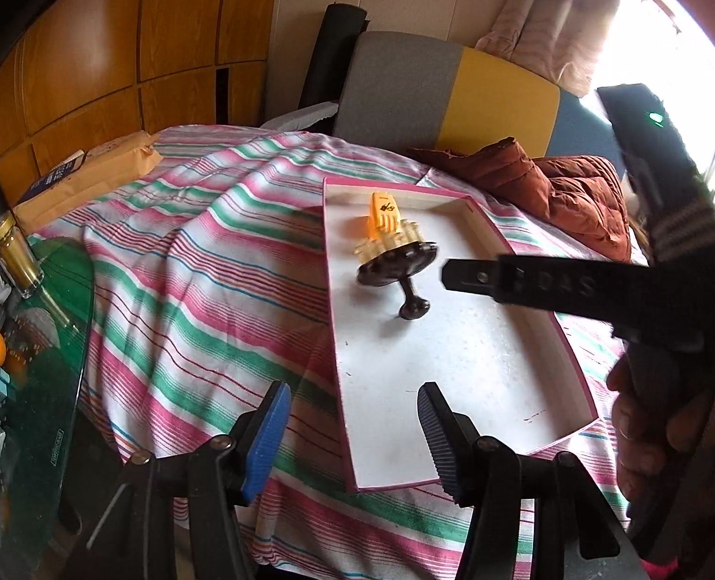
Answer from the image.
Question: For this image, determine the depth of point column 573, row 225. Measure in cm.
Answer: approx. 40 centimetres

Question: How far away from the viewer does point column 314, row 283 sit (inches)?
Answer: approx. 9 inches

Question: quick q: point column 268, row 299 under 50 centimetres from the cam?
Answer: yes

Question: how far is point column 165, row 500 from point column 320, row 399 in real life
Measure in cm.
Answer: approx. 11 centimetres

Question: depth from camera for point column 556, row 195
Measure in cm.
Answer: approx. 41 centimetres

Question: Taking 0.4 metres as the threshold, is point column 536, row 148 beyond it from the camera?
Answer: yes

